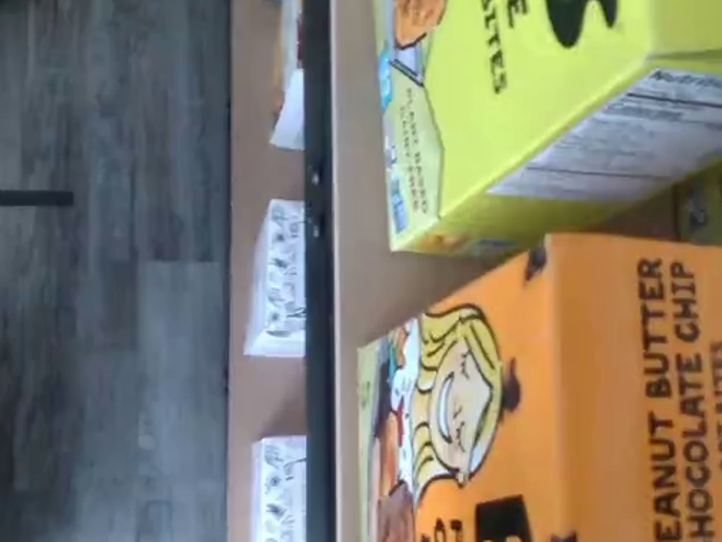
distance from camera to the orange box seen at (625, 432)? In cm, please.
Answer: 12.2 cm.
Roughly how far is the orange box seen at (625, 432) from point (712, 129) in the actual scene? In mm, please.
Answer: 82 mm.
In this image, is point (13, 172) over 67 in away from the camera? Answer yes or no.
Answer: No.
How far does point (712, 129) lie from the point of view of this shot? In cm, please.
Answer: 17.5 cm.
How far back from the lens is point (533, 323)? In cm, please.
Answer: 12.8 cm.
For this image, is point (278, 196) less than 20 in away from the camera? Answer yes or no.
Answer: No.
